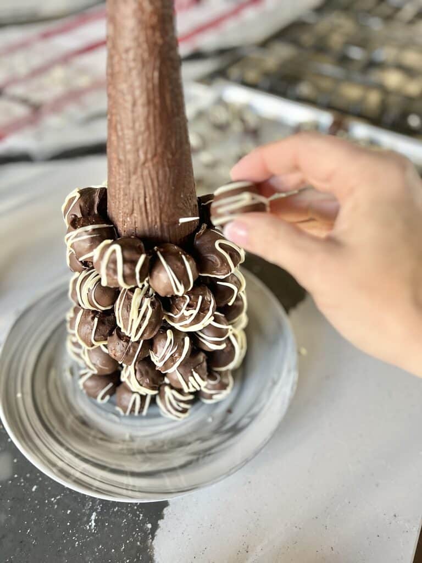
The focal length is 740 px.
Q: Estimate the chocolate truffle ball at (121, 262)'s real width, not how big it looks in the image.
A: Looks like 0.030 meters.
Q: Estimate the stack of truffles's real width, not how big it looks in the image.
A: About 0.115 meters across.
Q: What's the camera's distance to the chocolate truffle ball at (121, 262)?
A: Estimated at 0.390 meters.
